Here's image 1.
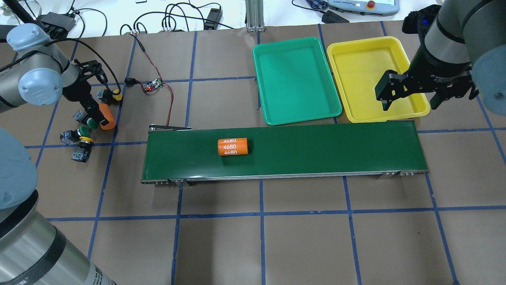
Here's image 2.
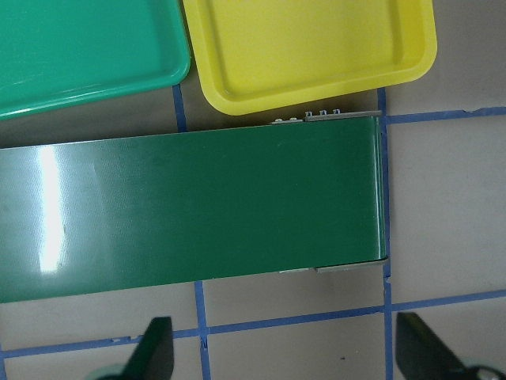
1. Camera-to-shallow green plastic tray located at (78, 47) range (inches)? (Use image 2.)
15.6 inches
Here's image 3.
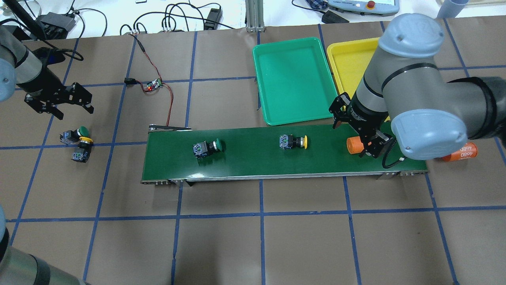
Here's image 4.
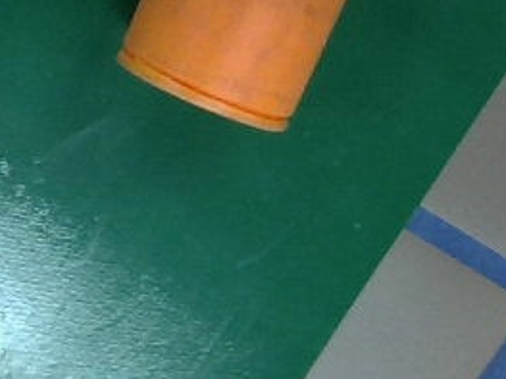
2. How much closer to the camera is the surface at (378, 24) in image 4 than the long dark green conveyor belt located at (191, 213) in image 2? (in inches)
4.8 inches
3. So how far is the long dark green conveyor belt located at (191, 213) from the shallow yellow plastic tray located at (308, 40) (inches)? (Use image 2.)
9.3 inches
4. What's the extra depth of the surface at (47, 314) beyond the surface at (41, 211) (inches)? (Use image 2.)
3.3 inches
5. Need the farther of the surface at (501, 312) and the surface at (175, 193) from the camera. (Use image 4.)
The surface at (501, 312)
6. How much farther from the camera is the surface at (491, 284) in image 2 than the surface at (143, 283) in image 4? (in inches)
9.1 inches
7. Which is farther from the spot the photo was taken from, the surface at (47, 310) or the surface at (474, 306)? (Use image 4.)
The surface at (474, 306)
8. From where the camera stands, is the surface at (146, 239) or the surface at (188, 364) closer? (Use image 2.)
The surface at (146, 239)
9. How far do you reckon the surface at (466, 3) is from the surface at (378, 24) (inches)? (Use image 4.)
0.9 inches
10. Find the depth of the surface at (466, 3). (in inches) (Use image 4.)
9.6 inches
